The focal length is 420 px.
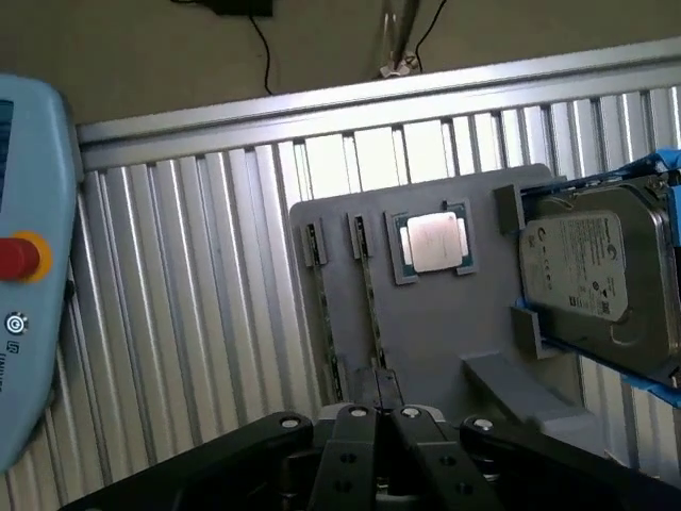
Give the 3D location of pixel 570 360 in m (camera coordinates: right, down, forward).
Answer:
(0.188, 0.081, 0.338)

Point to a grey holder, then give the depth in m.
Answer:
(437, 330), 0.333 m

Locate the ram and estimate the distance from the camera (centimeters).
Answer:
(370, 286), 32.9 centimeters

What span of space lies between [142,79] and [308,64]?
46.2 cm

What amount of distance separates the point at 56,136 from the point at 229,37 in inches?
39.58

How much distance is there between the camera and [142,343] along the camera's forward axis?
1.114 ft

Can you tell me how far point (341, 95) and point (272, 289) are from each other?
0.535 feet

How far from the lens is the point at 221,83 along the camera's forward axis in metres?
1.148

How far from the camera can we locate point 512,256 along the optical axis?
330mm

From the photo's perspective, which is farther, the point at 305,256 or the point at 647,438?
the point at 647,438

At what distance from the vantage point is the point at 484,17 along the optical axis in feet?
3.735

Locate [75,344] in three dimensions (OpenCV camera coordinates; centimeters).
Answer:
(-21.7, 6.9, 34.0)

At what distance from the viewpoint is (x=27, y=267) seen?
0.281 metres

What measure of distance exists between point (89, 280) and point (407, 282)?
0.837 feet

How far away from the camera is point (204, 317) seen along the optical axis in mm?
339

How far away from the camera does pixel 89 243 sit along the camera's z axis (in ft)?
1.102

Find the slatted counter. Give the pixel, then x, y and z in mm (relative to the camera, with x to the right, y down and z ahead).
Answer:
(190, 319), at (-120, 48, 339)

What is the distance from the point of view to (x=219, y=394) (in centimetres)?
34.2

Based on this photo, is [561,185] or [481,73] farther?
[481,73]

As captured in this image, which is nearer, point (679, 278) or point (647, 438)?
point (679, 278)
